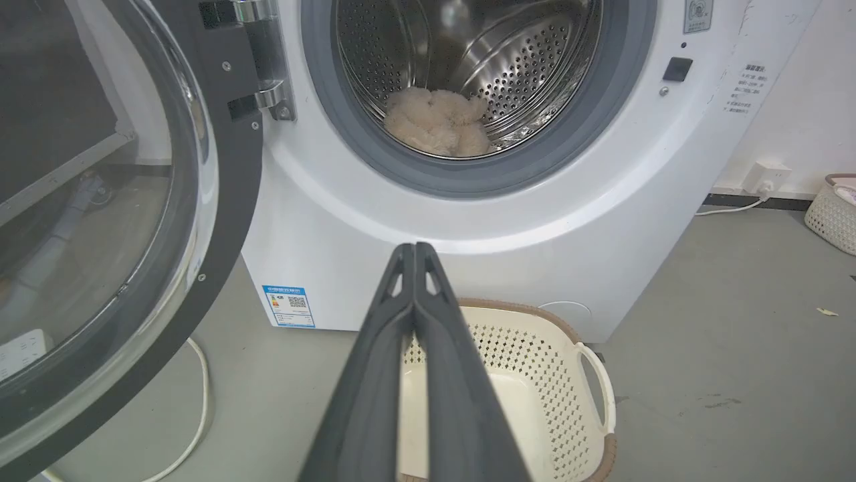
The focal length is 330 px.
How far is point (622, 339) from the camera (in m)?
0.64
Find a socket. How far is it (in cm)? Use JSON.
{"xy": [768, 169], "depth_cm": 90.7}
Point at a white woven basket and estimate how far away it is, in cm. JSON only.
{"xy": [533, 352], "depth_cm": 52.3}
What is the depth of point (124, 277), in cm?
25.5
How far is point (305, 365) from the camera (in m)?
0.57
